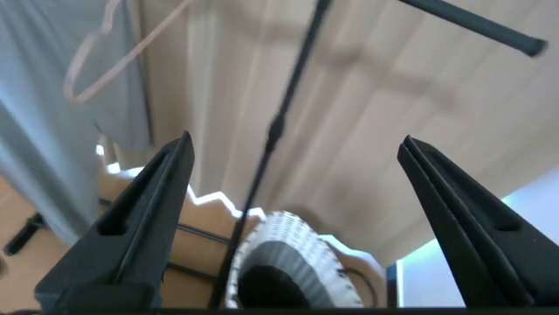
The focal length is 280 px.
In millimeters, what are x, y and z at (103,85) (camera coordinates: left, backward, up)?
(473, -762, 199)

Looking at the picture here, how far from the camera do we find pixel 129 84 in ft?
2.902

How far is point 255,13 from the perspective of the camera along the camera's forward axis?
2.269 ft

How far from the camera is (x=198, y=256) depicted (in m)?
1.118

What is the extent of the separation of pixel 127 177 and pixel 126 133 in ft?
1.118

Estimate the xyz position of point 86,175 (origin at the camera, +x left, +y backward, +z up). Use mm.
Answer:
(572, -843, -49)

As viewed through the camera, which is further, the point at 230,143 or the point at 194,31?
the point at 230,143

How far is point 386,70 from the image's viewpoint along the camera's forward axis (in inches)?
30.20

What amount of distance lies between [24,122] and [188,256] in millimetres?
726

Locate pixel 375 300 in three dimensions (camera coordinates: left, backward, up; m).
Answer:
(-0.404, -1.187, -0.592)

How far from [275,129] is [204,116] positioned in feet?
1.651

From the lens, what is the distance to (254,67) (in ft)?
2.675

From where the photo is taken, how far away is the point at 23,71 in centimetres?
53.6

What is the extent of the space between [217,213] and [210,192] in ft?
0.342

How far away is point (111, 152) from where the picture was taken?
48.05 inches

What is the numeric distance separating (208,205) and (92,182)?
1.570 ft

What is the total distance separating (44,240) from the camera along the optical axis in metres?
0.995

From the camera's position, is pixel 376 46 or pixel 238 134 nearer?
pixel 376 46

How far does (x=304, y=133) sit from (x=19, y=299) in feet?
3.453

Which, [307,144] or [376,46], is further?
[307,144]

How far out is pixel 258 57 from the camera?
78.5 cm
